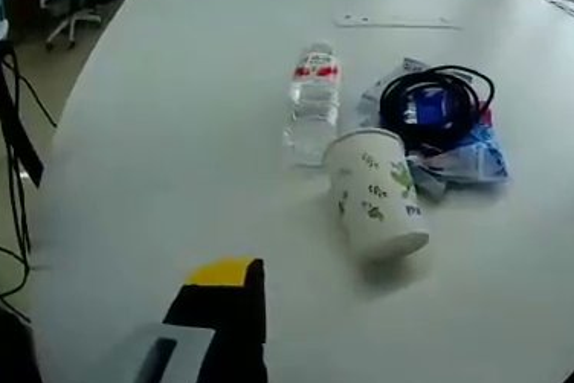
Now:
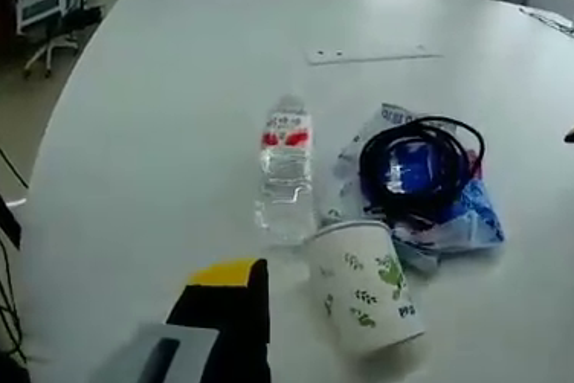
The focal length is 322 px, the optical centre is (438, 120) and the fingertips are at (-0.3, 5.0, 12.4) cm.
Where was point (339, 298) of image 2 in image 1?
[353, 194]
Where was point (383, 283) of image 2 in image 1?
[394, 182]
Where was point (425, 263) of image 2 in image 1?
[434, 186]
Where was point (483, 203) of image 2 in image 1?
[491, 145]
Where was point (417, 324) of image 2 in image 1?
[422, 224]
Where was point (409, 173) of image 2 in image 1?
[425, 113]
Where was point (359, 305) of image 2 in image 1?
[370, 199]
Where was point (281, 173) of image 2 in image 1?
[311, 96]
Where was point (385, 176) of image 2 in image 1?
[402, 114]
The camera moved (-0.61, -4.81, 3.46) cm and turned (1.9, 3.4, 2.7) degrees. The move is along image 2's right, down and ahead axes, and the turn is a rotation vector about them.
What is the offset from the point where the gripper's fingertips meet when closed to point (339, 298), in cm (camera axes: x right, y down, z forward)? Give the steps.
Match in image 1: (353, 194)
Lens distortion: too large to triangulate
Depth by eye ~ 16.4 cm
Right of the camera ~ -5.9 cm
Down from the camera ~ 10.6 cm
Offset = (right, down, depth) - fingertips = (-5.9, 10.6, 16.4) - (-0.3, 5.0, 12.4) = (-5.6, 5.6, 4.0) cm
Between the fingers? no
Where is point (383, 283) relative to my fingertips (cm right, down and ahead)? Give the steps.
Match in image 1: (394, 182)
Lens distortion: too large to triangulate
Depth by eye ~ 17.5 cm
Right of the camera ~ -3.3 cm
Down from the camera ~ 9.8 cm
Offset = (right, down, depth) - fingertips = (-3.3, 9.8, 17.5) - (-0.3, 5.0, 12.4) = (-3.0, 4.8, 5.1) cm
Between the fingers? no
